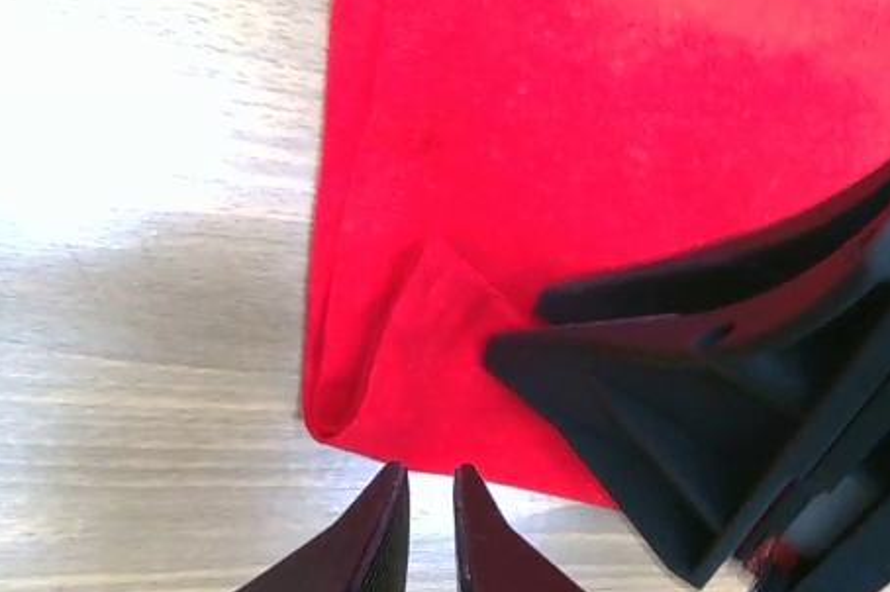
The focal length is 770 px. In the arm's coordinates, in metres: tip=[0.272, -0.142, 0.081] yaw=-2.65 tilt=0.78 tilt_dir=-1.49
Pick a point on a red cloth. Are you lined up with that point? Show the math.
Red cloth: at (575, 91)
Where the gripper would land, going straight down: (347, 415)
Offset right in the picture ≈ 0.066 m
Offset up in the picture ≈ 0.088 m
Picture right, in the arm's axes = (cos(yaw), sin(yaw)) = (cos(-2.65), sin(-2.65)) = (-0.882, -0.472)
Picture up, in the arm's axes = (-sin(yaw), cos(yaw)) = (0.472, -0.882)
Move = offset right × picture right + offset up × picture up = 0.066 × (-0.882, -0.472) + 0.088 × (0.472, -0.882) = (-0.017, -0.109) m
Target = tip + move = (0.272, -0.142) + (-0.017, -0.109) = (0.255, -0.251) m
Length of the move = √((-0.017)² + (-0.109)²) = 0.110 m
Lined up (within 0.02 m)? 0.110 ≥ 0.02, so no
